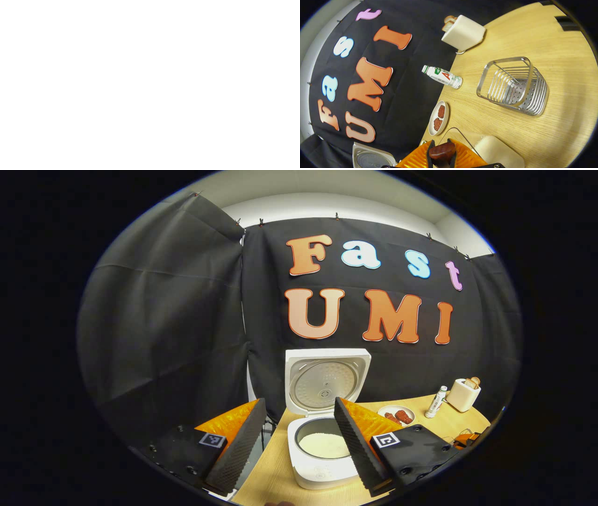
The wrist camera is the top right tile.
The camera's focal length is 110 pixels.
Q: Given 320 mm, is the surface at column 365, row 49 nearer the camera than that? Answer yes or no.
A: No.
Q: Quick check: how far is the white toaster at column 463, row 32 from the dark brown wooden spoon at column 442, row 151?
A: 44.8 cm.
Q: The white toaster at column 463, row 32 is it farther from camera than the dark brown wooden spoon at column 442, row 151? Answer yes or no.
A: Yes.
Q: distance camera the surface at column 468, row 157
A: 8.5 cm.
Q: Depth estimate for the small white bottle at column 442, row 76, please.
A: 43.5 cm.
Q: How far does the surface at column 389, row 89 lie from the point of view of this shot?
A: 68.2 cm.
